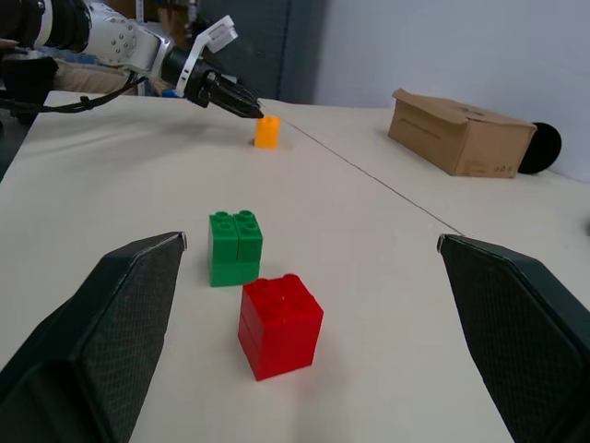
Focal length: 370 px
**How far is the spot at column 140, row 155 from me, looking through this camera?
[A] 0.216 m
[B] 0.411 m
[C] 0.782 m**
B

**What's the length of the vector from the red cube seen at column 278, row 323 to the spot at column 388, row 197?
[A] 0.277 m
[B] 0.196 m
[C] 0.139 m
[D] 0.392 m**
A

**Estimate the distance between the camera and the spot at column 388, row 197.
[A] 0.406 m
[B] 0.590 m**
A

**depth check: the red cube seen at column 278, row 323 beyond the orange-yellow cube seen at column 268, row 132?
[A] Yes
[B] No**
B

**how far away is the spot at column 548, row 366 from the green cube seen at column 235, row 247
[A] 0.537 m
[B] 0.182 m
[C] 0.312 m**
B

